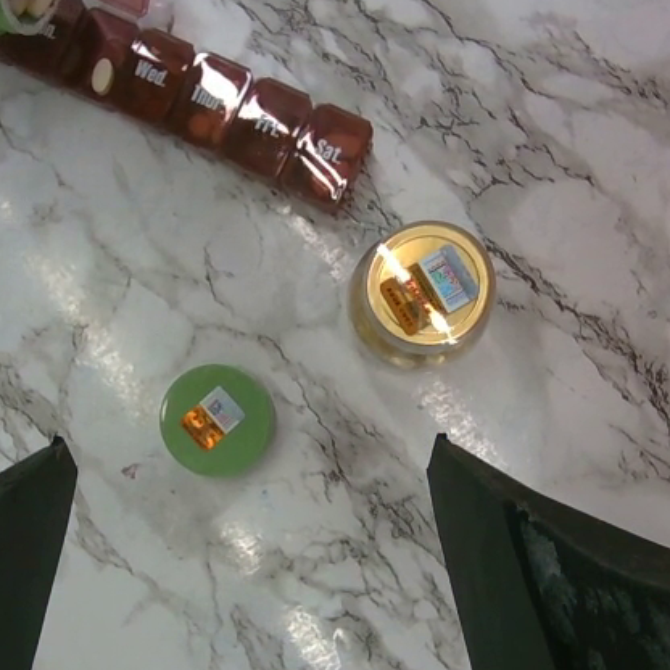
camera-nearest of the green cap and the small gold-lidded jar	the small gold-lidded jar
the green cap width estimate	5.0 centimeters
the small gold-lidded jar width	4.1 centimeters
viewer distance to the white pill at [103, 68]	29.0 centimeters
